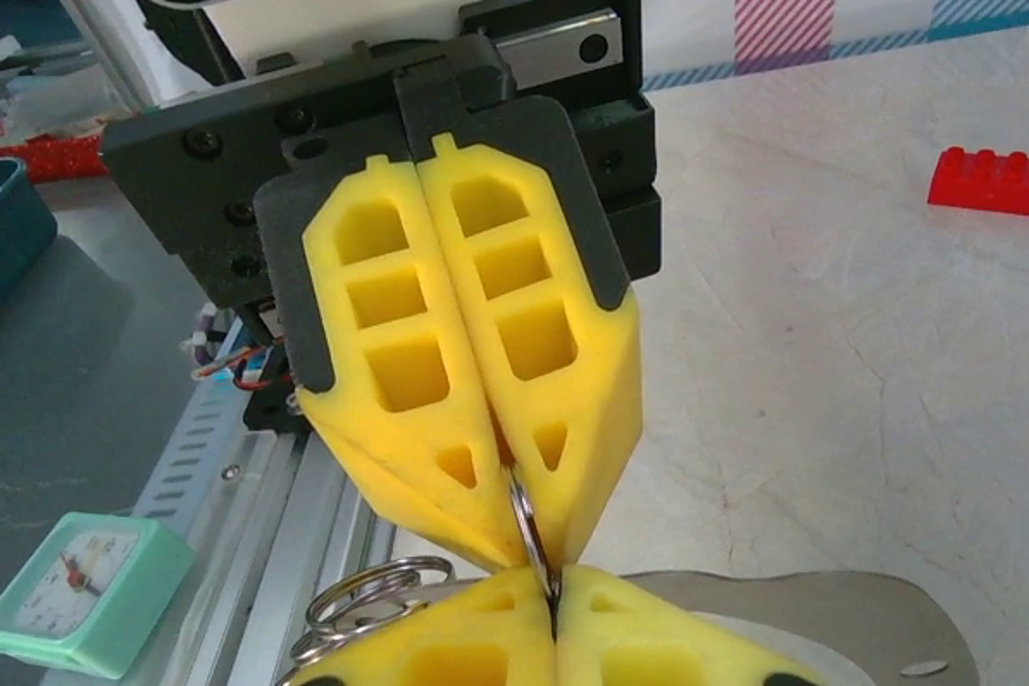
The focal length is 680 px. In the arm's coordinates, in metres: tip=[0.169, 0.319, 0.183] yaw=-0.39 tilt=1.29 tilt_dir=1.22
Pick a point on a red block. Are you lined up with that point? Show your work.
Red block: pixel (1021, 185)
Where the gripper would land, going straight down: (554, 605)
Error right in the image: about 0.249 m
Error up in the image: about 0.299 m
Image right, in the arm's axes = (cos(yaw), sin(yaw)) = (cos(-0.39), sin(-0.39)) = (0.925, -0.380)
Image up, in the arm's axes = (-sin(yaw), cos(yaw)) = (0.380, 0.925)
Move = error right * image right + error up * image up = 0.249 * (0.925, -0.380) + 0.299 * (0.380, 0.925) = (0.344, 0.182) m
New position = tip + move = (0.169, 0.319) + (0.344, 0.182) = (0.513, 0.501) m
Length of the move = sqrt(0.344^2 + 0.182^2) = 0.389 m
Lined up (within 0.02 m)? 0.389 >= 0.02, so no
